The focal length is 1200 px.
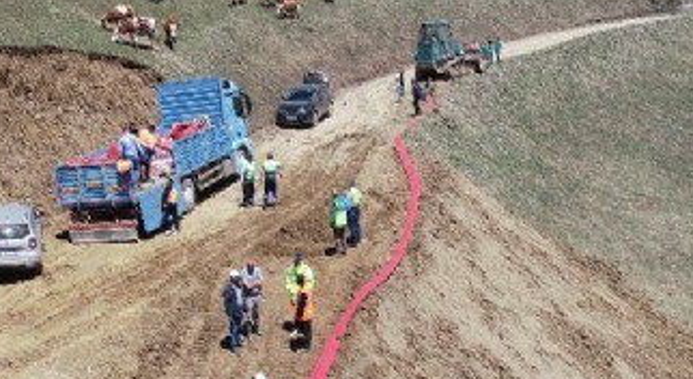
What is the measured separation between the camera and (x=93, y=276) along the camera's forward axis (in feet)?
99.7

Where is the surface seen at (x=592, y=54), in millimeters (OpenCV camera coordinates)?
(12719, -6945, 61701)

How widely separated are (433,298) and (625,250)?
14.1 metres

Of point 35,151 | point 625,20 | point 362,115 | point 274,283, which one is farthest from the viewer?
point 625,20

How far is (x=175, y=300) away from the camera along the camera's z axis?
27.8 meters

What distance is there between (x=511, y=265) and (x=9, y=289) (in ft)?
48.1

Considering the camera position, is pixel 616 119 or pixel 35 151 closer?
pixel 35 151

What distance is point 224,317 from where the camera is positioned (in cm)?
2695

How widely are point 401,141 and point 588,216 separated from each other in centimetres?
788

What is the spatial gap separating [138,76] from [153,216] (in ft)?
42.6

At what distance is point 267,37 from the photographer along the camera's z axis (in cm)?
5606

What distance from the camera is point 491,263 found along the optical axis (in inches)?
1385

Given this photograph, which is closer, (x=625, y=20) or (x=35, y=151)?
(x=35, y=151)

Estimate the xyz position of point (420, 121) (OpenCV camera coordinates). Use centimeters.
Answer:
(281, -257, 4531)

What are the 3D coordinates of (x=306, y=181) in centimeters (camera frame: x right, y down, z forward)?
(-129, -25, 3879)

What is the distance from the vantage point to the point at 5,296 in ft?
97.3

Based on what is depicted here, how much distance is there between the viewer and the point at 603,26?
73.0 metres

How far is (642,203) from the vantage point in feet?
155

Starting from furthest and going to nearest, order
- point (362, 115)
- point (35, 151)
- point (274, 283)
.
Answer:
point (362, 115) → point (35, 151) → point (274, 283)

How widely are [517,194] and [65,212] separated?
52.9 ft

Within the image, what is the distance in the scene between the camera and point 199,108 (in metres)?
40.1

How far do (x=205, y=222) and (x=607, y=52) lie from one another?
33.8 meters
